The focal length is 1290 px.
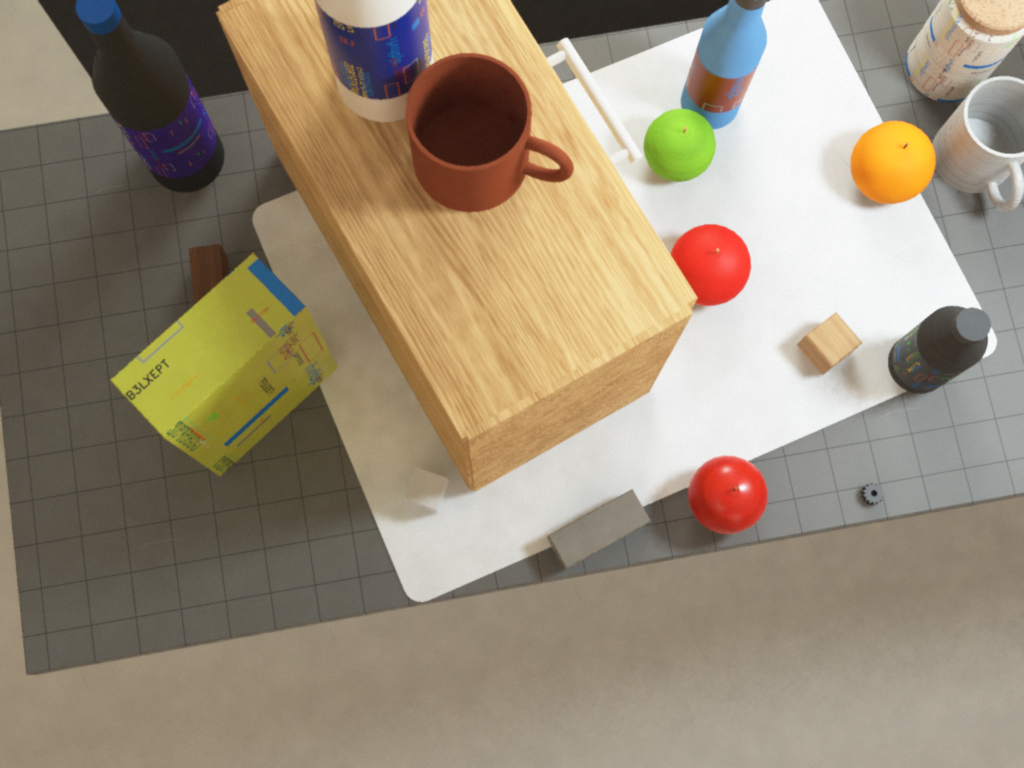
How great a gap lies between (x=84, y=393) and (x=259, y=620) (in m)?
0.28

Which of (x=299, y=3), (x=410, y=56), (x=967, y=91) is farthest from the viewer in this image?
(x=967, y=91)

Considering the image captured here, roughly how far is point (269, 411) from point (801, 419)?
0.50m

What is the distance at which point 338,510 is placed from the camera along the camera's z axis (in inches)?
47.87

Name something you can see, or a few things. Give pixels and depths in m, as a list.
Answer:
- block (598, 529): 1.187 m

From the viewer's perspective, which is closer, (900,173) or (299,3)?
(299,3)

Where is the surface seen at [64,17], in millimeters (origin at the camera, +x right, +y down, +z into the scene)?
(-593, -486, 1711)

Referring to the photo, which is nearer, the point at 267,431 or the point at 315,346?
the point at 315,346

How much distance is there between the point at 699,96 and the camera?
1.25 m

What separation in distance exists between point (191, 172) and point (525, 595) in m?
0.98

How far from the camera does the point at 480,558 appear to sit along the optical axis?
3.958 ft

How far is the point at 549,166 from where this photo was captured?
987 millimetres

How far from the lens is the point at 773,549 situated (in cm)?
201.3

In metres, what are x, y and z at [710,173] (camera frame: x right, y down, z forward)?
(0.198, -0.210, 1.291)

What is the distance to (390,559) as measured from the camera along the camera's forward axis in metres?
1.21

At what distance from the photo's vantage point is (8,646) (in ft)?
6.45

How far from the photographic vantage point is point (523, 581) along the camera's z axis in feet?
3.95

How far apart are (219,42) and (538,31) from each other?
0.48 metres
